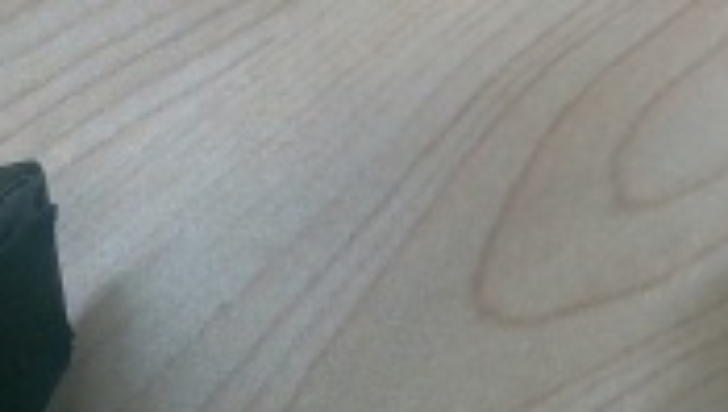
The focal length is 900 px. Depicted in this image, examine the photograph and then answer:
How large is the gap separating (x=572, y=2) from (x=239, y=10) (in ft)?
0.14

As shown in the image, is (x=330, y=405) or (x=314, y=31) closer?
(x=330, y=405)

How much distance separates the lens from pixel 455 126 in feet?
0.36

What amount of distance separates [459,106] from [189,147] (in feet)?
0.11

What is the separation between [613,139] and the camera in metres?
0.11

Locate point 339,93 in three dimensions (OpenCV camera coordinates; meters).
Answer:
(-0.003, -0.014, 0.113)

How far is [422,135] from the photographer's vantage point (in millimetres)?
110

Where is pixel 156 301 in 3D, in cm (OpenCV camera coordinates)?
(-2.3, 1.1, 10.2)

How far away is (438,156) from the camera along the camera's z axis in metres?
0.11

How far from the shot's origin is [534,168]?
0.355ft

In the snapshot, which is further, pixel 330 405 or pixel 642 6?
pixel 642 6

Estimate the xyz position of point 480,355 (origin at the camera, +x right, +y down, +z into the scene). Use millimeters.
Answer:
(13, 16, 98)

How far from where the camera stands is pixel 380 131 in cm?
11.0

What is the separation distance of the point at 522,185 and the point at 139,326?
0.05 m

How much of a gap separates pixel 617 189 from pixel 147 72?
6.0 centimetres

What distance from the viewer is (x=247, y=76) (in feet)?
0.37

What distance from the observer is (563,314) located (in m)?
0.10

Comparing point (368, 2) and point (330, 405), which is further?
point (368, 2)

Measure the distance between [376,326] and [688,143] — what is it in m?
0.04

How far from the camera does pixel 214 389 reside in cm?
9.7

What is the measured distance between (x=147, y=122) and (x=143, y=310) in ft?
0.08
